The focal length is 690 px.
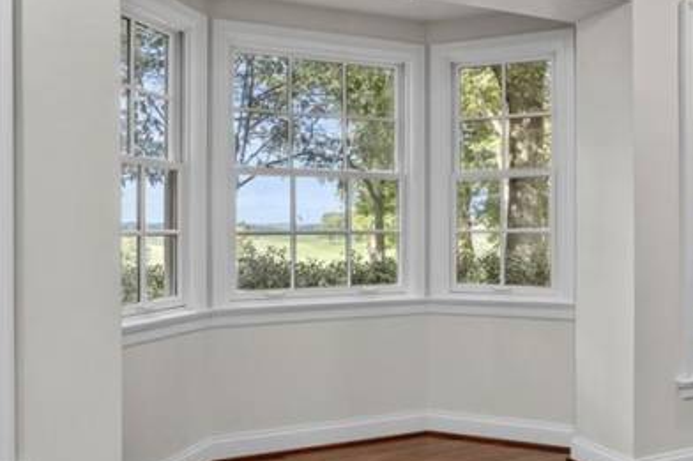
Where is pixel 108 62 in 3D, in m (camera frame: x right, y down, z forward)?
(-0.81, -0.57, 2.37)

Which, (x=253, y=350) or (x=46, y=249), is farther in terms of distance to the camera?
(x=253, y=350)

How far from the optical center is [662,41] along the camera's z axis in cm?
338

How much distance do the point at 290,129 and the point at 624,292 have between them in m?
2.04

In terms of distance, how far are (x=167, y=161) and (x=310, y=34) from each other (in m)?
1.17

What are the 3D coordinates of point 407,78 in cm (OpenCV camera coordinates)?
(38, -95, 426)

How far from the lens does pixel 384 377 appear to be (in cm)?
414

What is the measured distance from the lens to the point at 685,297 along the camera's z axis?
3446 mm

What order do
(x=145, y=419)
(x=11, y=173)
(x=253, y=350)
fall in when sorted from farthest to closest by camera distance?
1. (x=253, y=350)
2. (x=145, y=419)
3. (x=11, y=173)

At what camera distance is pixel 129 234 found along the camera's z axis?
3286mm

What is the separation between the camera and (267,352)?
3.87 meters

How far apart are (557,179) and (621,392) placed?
126cm

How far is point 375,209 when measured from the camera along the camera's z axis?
4239mm

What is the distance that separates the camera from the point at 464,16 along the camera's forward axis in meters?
4.15

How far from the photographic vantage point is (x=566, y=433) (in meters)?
3.87

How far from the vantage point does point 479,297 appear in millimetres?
4114

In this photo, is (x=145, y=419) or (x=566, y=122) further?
(x=566, y=122)

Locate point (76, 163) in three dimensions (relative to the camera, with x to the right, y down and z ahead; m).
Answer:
(-0.90, -0.22, 2.32)

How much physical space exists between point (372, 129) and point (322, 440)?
1.88 m

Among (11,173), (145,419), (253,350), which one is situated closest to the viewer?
(11,173)

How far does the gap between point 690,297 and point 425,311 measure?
149 centimetres

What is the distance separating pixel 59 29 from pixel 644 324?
9.41 ft

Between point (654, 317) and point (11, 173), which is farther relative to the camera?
point (654, 317)
